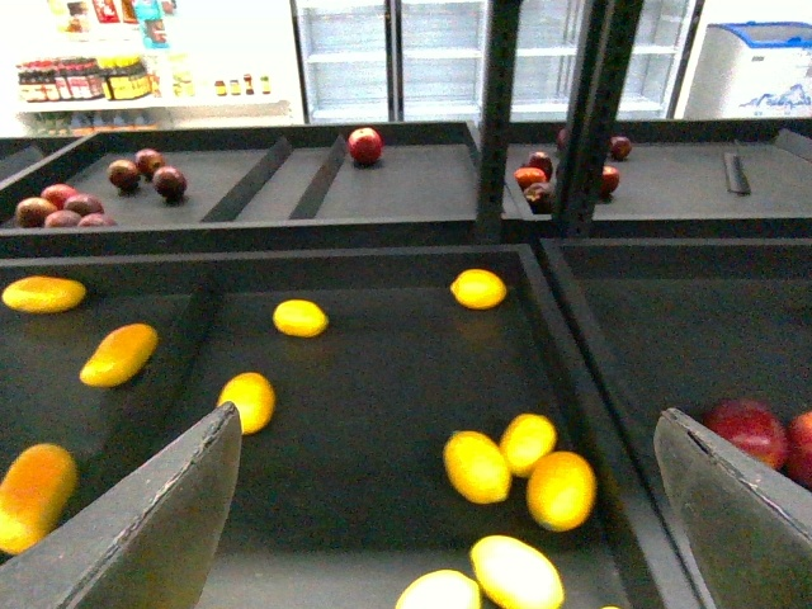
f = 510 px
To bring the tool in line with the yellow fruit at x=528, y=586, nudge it right.
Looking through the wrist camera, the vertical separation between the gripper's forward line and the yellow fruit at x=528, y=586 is thirty-five centimetres down.
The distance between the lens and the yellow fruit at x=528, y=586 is forty-three centimetres.
